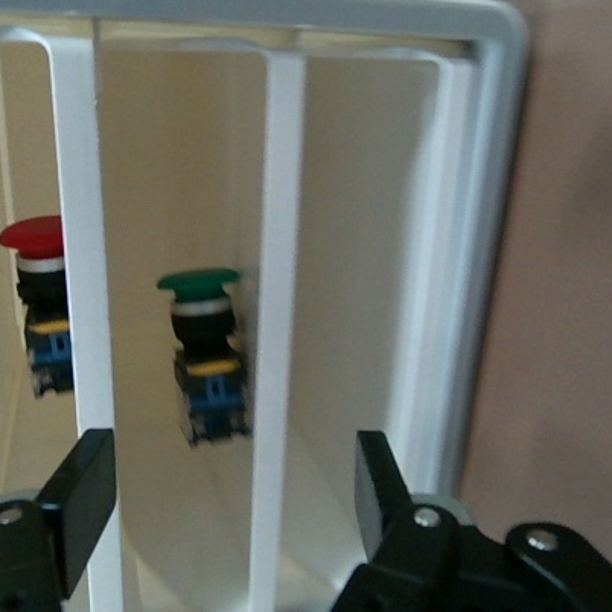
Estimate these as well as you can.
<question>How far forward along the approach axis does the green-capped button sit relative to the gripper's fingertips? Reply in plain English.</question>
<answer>0.111 metres.</answer>
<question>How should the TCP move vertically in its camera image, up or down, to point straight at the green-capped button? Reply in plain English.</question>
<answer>The gripper should go up.</answer>
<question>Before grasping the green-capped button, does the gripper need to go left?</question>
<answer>yes</answer>
